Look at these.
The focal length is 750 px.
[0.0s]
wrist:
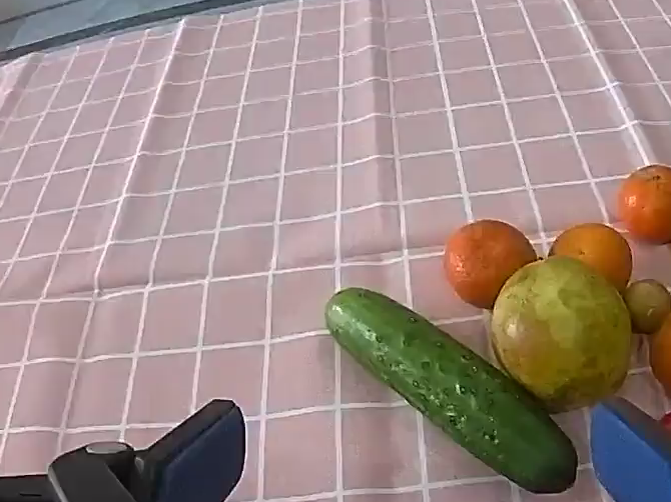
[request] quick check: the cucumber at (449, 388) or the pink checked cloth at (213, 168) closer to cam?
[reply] The cucumber.
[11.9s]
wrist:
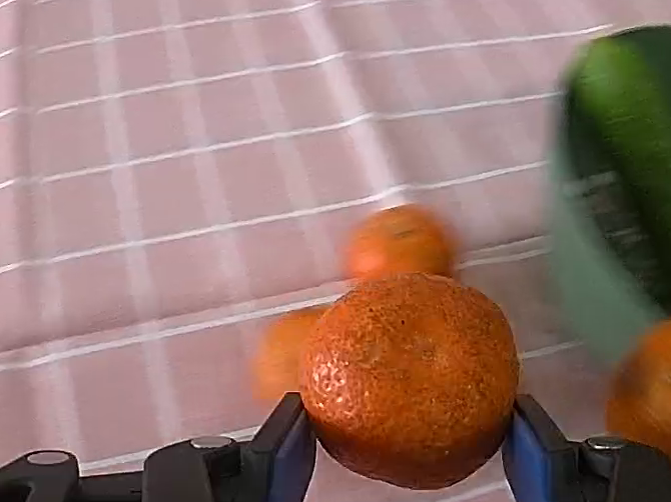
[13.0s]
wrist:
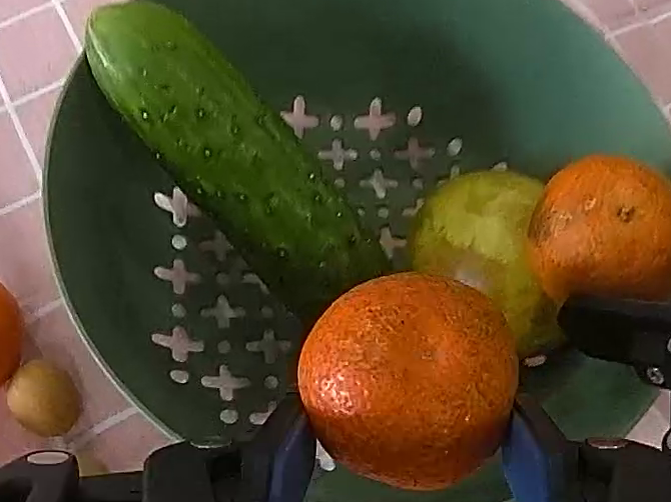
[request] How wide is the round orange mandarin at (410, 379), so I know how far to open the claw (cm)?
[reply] Approx. 4 centimeters.
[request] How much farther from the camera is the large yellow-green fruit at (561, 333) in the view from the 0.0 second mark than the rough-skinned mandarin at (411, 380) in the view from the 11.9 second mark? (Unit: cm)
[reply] 18 centimeters.
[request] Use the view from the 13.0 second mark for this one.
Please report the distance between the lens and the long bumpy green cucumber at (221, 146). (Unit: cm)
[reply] Approx. 20 centimeters.
